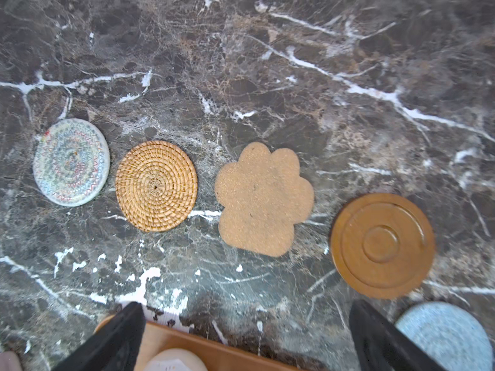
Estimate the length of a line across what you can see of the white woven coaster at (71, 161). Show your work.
Real span ≈ 10.7 cm
Edges: (60, 205), (83, 120)
Apparent span = √((83 - 60)² + (205 - 120)²) = 88 px
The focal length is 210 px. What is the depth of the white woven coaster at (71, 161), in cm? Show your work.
Depth = focal length · real span / apparent span = 210 · 10.7 / 88 = 25.5 cm
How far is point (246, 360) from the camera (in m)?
0.255
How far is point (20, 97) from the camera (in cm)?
29.1
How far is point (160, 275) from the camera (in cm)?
27.0
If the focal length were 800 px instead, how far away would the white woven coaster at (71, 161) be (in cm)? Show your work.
Depth = focal length · real span / apparent span = 800 · 10.7 / 88 = 97.3 cm
